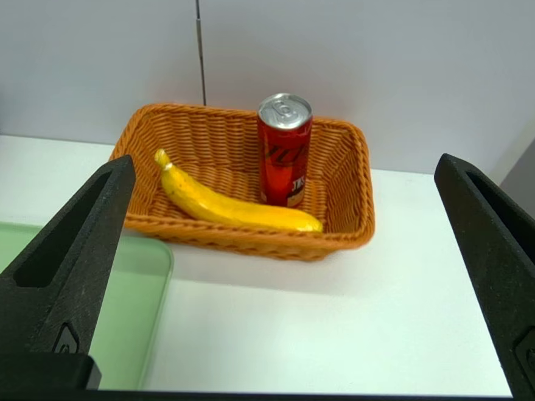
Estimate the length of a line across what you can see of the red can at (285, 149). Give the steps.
True size ≈ 5.2 cm
Edge pixels: (260, 147), (308, 152)
Apparent size = √((308 - 260)² + (152 - 147)²) = 48 px
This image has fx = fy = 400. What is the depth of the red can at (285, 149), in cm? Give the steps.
Distance = focal length × true size / apparent size = 400 × 5.2 / 48 = 43.3 cm
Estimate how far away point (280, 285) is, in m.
0.45
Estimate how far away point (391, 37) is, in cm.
42.4
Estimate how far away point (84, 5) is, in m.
0.44
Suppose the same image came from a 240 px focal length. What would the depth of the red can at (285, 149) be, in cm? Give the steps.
Distance = focal length × true size / apparent size = 240 × 5.2 / 48 = 26.0 cm
